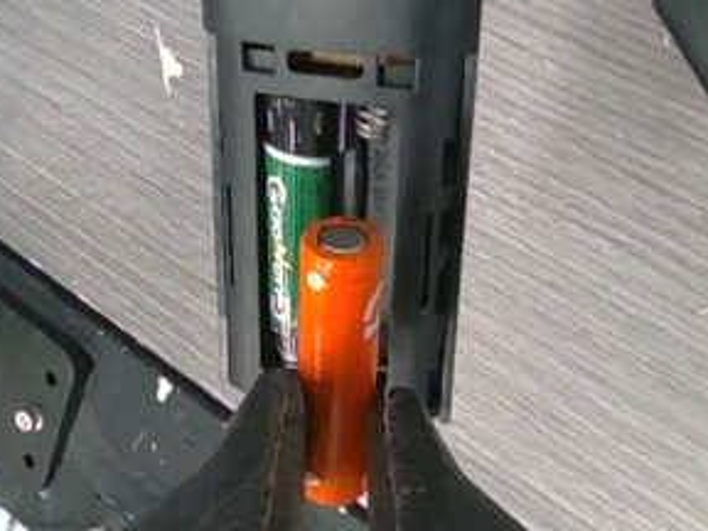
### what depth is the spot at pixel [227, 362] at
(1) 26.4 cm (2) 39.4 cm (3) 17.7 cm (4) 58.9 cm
(3)

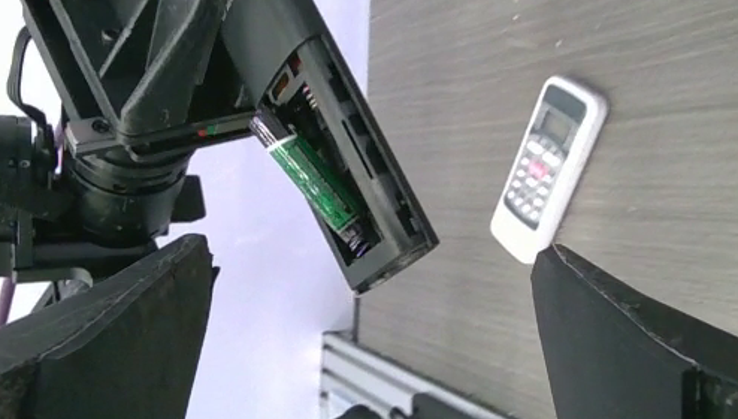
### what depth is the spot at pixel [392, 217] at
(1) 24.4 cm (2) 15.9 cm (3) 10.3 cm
(2)

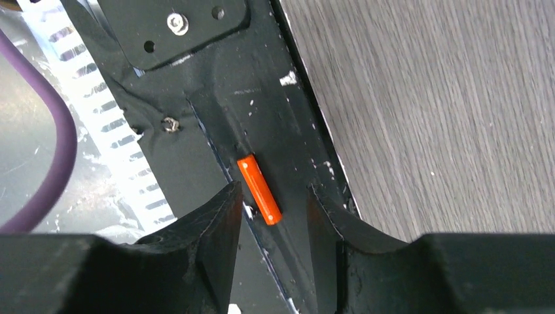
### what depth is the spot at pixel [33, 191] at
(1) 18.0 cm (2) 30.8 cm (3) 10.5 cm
(1)

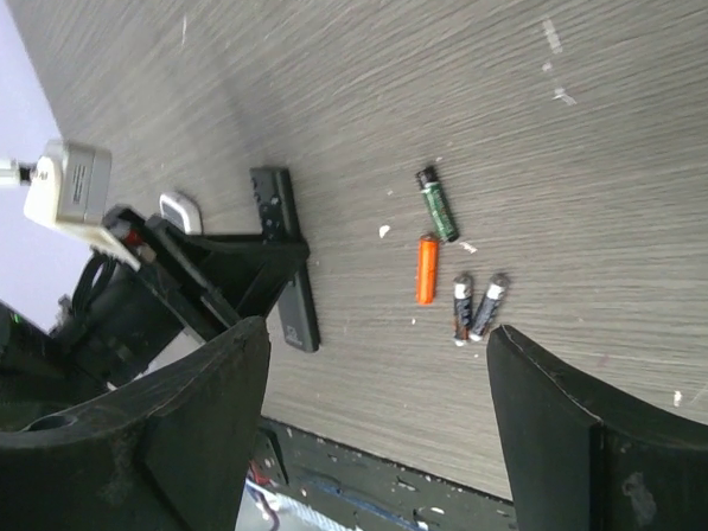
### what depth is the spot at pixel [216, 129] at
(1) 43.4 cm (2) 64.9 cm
(1)

